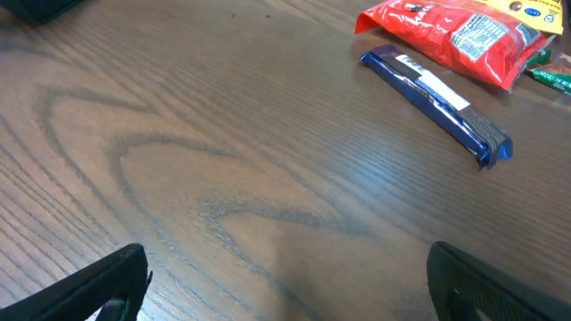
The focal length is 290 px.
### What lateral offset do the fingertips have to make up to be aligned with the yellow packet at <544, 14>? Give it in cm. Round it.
right: 26 cm

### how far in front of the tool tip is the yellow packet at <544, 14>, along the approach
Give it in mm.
about 257 mm

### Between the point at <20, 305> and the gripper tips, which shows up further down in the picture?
the point at <20, 305>

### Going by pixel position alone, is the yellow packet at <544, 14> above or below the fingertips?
above

